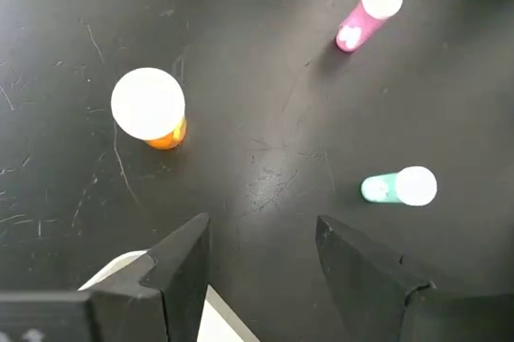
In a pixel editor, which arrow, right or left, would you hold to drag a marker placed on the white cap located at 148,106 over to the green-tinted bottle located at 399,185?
right

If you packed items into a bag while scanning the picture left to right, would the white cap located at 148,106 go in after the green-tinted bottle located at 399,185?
no

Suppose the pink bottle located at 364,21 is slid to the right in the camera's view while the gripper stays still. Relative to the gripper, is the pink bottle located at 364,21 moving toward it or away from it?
away from it

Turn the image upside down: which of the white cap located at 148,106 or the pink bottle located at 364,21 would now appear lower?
the pink bottle

